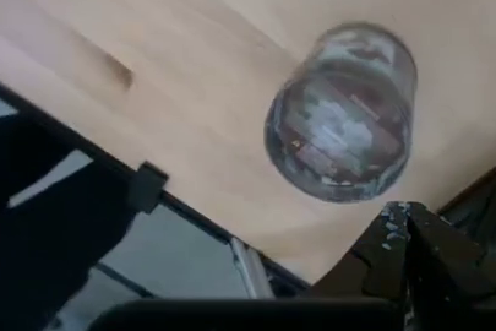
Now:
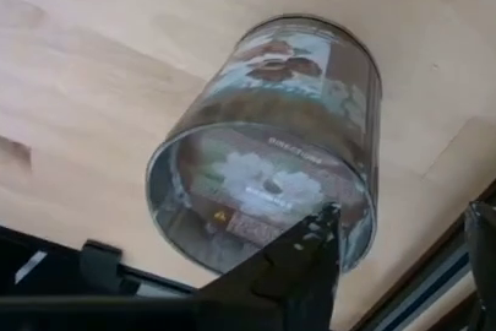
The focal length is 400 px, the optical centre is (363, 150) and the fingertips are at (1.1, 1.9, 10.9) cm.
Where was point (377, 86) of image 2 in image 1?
[416, 84]
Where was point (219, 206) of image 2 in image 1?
[298, 136]
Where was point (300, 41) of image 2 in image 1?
[376, 41]
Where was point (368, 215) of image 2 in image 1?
[396, 164]
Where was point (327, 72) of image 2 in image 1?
[393, 64]
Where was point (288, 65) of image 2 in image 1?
[370, 53]
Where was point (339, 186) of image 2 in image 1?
[385, 139]
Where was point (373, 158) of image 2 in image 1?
[410, 127]
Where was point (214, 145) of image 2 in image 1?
[313, 91]
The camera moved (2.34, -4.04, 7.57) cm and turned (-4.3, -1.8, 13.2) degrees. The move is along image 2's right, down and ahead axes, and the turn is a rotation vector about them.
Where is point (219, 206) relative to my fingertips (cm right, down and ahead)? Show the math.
Same point in image 1: (298, 136)
Lens distortion: small
Without the rotation = (298, 136) rotated by (4.3, 1.8, -13.2) degrees = (306, 120)
Shift in x = 306 - 219 = 87 px
Pixels from centre = 306 - 363 = -57 px
Depth = (focal length * move right - pixels from centre * move ahead) / shift = (400 * 2.34 - (-57) * 7.57) / 87 = (936 - (-431.49)) / 87 = 1367.49 / 87 = 15.7 cm
Right of the camera = (x - centre x) * depth / focal length = (219 - 363) * 15.7 / 400 = -5.7 cm
Down from the camera = (y - centre y) * depth / focal length = (206 - 150) * 15.7 / 400 = 2.2 cm
From the fingertips = (right, down, depth) - fingertips = (-5.7, 2.2, 15.7) - (1.1, 1.9, 10.9) = (-6.8, 0.3, 4.8) cm
Between the fingers? no
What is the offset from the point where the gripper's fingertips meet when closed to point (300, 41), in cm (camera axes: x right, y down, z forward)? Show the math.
Same point in image 1: (376, 41)
Lens distortion: small
Without the rotation = (376, 41) rotated by (4.3, 1.8, -13.2) degrees = (360, 7)
Shift in x = 360 - 300 = 60 px
Pixels from centre = 360 - 363 = -3 px
Depth = (focal length * move right - pixels from centre * move ahead) / shift = (400 * 2.34 - (-3) * 7.57) / 60 = (936 - (-22.71)) / 60 = 958.71 / 60 = 16.0 cm
Right of the camera = (x - centre x) * depth / focal length = (300 - 363) * 16.0 / 400 = -2.5 cm
Down from the camera = (y - centre y) * depth / focal length = (41 - 150) * 16.0 / 400 = -4.4 cm
From the fingertips = (right, down, depth) - fingertips = (-2.5, -4.4, 16.0) - (1.1, 1.9, 10.9) = (-3.6, -6.3, 5.1) cm
Between the fingers? no
